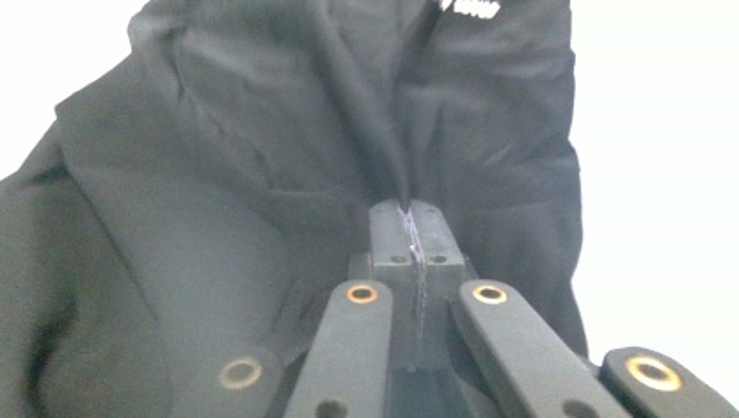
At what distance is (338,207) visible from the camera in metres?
0.159

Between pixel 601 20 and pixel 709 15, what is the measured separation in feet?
0.165

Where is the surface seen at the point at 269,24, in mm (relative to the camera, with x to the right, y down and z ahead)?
(-48, -89, 184)

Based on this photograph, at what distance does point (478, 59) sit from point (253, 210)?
124 mm

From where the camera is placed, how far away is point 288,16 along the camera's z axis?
0.184 meters

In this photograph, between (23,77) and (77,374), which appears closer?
(77,374)

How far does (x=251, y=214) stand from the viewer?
0.163m

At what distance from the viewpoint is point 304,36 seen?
0.182 m

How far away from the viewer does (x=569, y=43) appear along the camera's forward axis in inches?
7.16

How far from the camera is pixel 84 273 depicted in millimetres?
158

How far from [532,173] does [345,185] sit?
76 millimetres

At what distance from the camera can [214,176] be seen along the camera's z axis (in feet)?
0.551

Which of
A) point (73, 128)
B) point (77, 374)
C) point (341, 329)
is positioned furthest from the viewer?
point (73, 128)

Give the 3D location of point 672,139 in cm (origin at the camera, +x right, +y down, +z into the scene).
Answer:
(12.2, -2.8, 15.5)

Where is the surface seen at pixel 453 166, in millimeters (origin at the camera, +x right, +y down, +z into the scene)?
(35, -18, 161)

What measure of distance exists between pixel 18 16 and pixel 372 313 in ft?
0.877

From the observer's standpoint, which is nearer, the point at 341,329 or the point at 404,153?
the point at 341,329

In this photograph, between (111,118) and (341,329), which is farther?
(111,118)

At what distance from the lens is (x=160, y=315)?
141 millimetres

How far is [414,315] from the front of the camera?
87 millimetres

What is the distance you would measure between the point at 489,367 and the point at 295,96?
5.62 inches

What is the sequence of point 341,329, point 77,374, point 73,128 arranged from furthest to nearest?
point 73,128 > point 77,374 > point 341,329

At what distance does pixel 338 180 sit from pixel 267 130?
39mm
